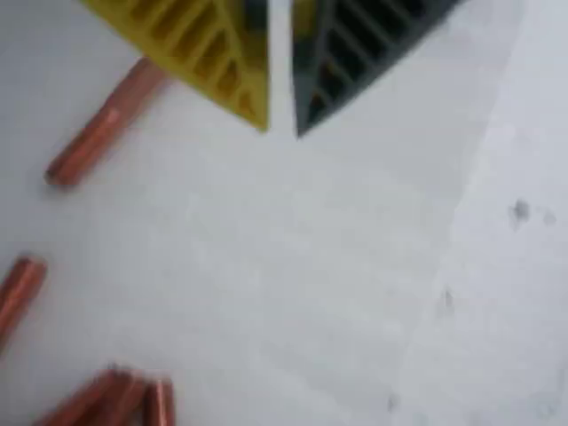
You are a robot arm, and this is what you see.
### The surface at (440, 325) is how far from the camera?
A) 10.7 centimetres
B) 16.1 centimetres
C) 24.4 centimetres
C

### What's the camera's distance to the surface at (82, 28)?
A) 20.7 centimetres
B) 13.4 centimetres
A

### Please compute the straight-line distance between the surface at (555, 93) and the surface at (440, 325).
A) 3.3 centimetres
B) 14.4 centimetres
C) 8.8 centimetres
D) 5.4 centimetres
B

### Tell me the distance between the camera and the surface at (457, 371).
A) 25.1 centimetres
B) 12.2 centimetres
A

